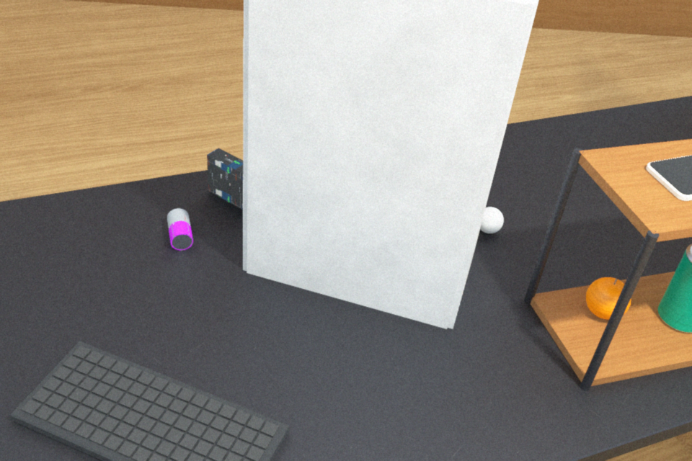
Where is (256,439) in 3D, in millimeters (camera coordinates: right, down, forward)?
(-105, 244, 907)

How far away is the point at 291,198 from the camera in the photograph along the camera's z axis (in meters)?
1.034

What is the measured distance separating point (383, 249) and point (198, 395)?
30.4 cm

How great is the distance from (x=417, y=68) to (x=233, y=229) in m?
0.472

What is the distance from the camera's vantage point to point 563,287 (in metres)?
1.181

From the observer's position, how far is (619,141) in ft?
5.000

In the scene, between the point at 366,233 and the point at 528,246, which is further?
the point at 528,246

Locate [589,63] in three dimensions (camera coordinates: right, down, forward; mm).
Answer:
(1210, -834, 3856)

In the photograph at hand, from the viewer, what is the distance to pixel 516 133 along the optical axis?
151.3cm

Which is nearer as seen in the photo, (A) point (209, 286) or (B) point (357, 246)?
(B) point (357, 246)

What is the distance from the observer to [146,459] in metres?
0.874

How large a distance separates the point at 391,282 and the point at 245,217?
223 mm

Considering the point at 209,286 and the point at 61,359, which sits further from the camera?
the point at 209,286

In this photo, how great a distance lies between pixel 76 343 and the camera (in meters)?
1.016

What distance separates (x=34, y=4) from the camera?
381.9cm

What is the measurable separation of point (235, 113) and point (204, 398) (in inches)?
93.97

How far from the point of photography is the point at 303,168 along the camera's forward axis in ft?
3.273
